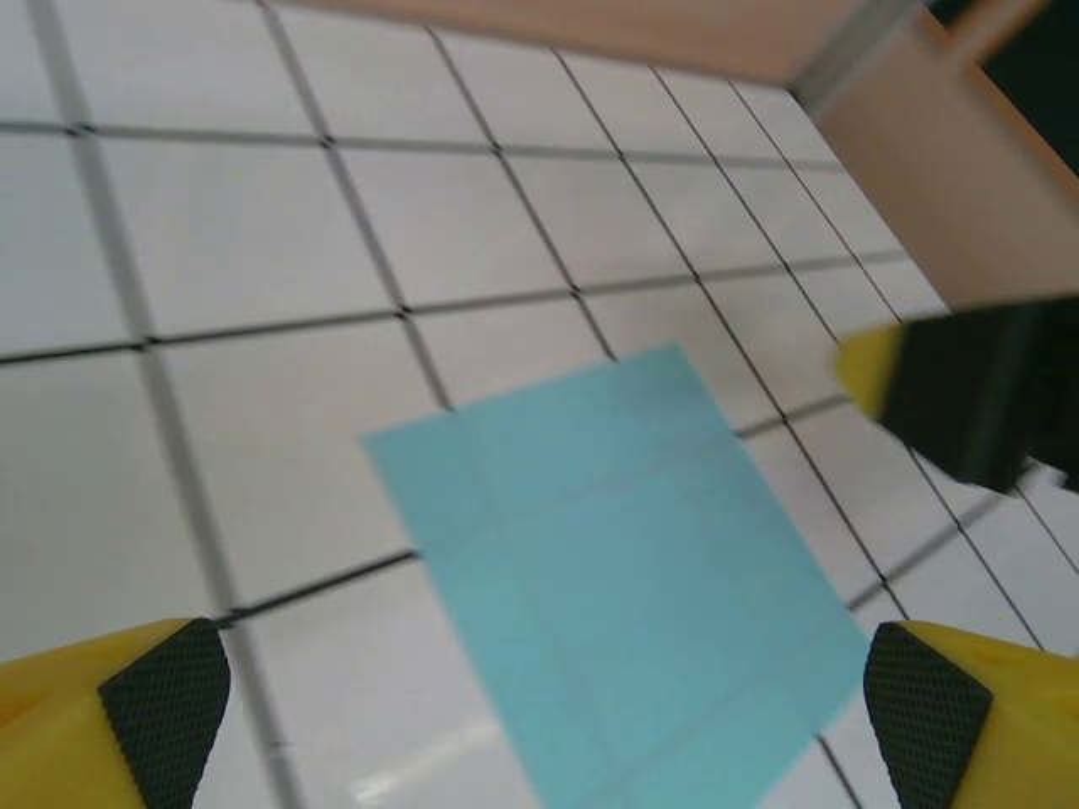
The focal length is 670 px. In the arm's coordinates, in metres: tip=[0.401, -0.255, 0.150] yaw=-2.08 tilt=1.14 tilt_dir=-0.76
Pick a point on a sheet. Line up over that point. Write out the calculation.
Sheet: pixel (624, 573)
Spot straight below the gripper: (325, 767)
Offset right in the picture ~ 0.109 m
Offset up in the picture ~ 0.078 m
Picture right, in the arm's axes = (cos(yaw), sin(yaw)) = (cos(-2.08), sin(-2.08)) = (-0.487, -0.873)
Picture up, in the arm's axes = (-sin(yaw), cos(yaw)) = (0.873, -0.487)
Move = offset right * picture right + offset up * picture up = 0.109 * (-0.487, -0.873) + 0.078 * (0.873, -0.487) = (0.015, -0.133) m
Target = tip + move = (0.401, -0.255) + (0.015, -0.133) = (0.416, -0.388) m
Distance to move = sqrt(0.015**2 + (-0.133)**2) = 0.134 m
Lined up already (within 0.02 m)? 0.134 >= 0.02, so no
